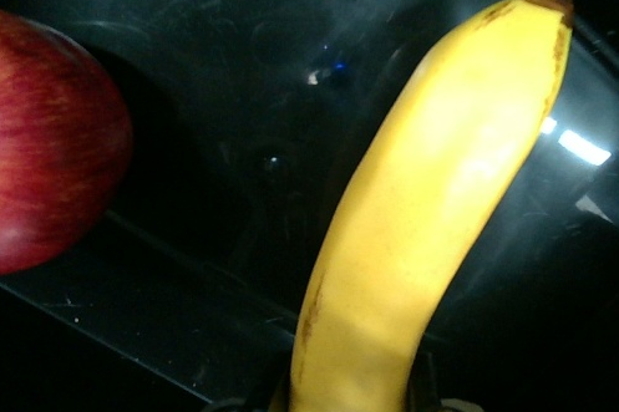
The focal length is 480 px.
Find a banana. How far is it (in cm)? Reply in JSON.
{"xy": [457, 135], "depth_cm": 11.1}
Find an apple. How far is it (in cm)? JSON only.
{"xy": [54, 117], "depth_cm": 12.2}
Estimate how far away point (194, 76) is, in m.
0.173
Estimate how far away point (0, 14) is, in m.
0.128
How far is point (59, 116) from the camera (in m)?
0.124
